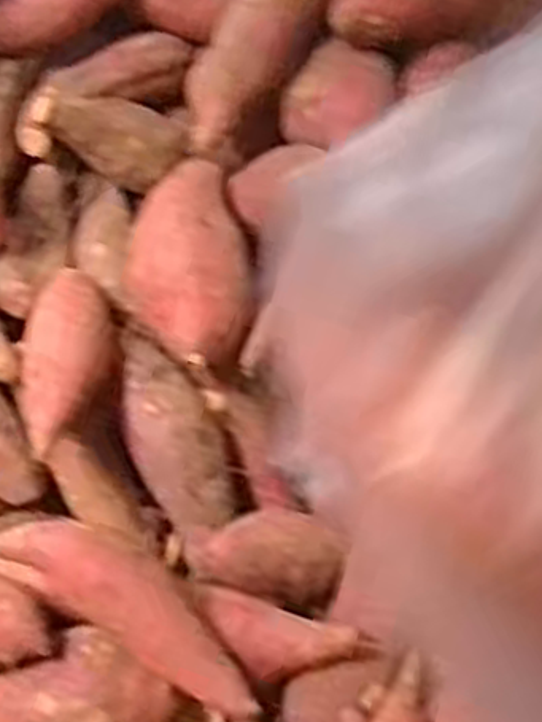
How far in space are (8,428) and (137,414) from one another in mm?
74

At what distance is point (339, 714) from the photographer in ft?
1.995

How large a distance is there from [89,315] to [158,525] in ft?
0.419

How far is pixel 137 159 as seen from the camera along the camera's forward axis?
2.392 ft

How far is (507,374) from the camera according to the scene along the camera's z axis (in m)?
0.282

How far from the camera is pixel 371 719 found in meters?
0.607

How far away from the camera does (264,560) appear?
0.631 metres

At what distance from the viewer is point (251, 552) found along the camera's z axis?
2.070 feet

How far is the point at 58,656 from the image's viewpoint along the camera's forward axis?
60.4 centimetres

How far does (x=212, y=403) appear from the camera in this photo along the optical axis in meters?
0.675

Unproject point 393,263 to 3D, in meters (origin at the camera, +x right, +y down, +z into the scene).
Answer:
(0.032, -0.026, 0.298)

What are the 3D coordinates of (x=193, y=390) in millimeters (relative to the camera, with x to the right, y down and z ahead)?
(-45, 16, 667)

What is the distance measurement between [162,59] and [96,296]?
0.207m

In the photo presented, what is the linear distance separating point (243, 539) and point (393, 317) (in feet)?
1.151

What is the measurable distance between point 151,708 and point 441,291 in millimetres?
382

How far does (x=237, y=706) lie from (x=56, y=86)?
40.4 cm

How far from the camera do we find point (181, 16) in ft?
2.490

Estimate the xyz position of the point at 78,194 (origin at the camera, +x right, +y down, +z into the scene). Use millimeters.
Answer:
(-132, -114, 776)
